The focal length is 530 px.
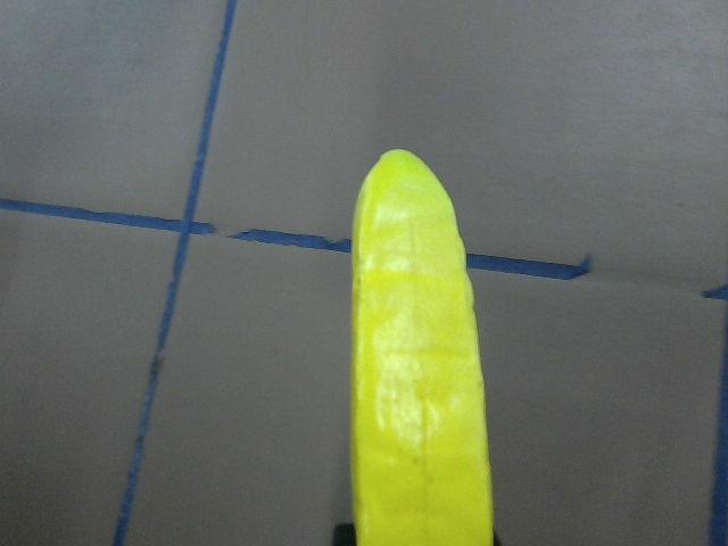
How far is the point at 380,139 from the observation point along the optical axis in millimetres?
403

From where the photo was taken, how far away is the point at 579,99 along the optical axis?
1.198 feet

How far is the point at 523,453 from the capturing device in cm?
33.7

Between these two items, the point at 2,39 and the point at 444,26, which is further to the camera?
the point at 2,39

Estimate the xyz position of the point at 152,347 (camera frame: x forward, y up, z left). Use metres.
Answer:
(0.430, -0.062, 0.174)

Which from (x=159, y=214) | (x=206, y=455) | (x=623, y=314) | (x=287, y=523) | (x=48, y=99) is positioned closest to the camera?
(x=623, y=314)

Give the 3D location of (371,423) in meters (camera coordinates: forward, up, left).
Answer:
(0.133, -0.039, -0.002)

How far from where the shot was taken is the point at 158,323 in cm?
43.2

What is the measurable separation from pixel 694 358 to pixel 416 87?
0.870 ft

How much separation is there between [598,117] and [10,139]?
0.535m

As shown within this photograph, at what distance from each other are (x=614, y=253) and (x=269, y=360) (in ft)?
0.835

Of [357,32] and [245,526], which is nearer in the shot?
[245,526]

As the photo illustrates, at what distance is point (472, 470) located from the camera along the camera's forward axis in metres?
0.128

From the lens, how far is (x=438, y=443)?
0.128 metres

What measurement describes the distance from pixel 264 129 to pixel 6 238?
0.278 metres

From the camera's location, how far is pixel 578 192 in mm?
355

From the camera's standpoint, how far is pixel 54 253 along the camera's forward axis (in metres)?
0.477

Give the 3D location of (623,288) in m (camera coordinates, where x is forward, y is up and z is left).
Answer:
(0.336, -0.011, -0.165)

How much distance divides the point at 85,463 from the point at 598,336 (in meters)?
0.406

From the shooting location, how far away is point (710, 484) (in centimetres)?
30.5

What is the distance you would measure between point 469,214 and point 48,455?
0.399 metres

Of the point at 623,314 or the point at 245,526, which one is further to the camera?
the point at 245,526

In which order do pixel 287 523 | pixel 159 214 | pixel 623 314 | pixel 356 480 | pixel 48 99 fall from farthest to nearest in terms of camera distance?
pixel 48 99 → pixel 159 214 → pixel 287 523 → pixel 623 314 → pixel 356 480
